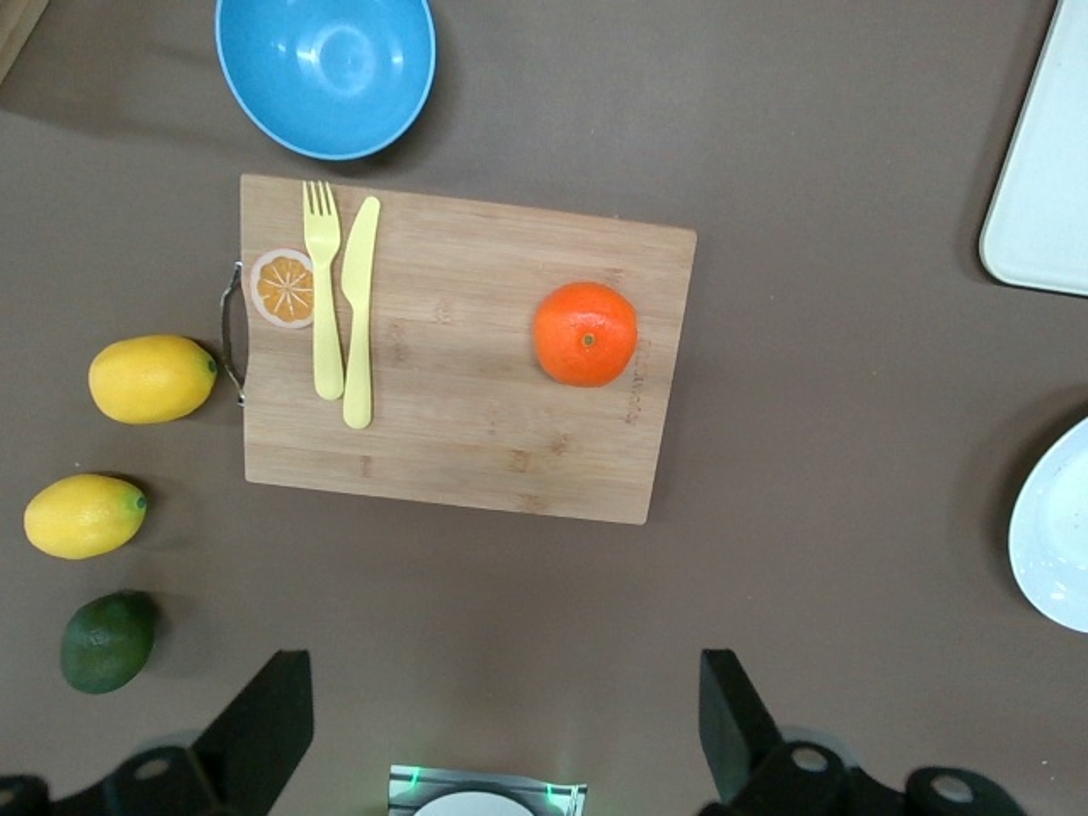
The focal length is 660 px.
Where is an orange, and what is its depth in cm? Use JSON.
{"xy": [583, 323], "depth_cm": 43.9}
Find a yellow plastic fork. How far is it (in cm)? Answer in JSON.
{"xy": [318, 204], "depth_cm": 46.7}
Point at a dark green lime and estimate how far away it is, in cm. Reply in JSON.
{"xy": [107, 645], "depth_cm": 52.4}
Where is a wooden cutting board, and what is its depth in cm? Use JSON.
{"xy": [473, 429], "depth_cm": 52.1}
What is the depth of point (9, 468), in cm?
53.5
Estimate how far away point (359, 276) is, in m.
0.480
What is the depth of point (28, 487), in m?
0.540
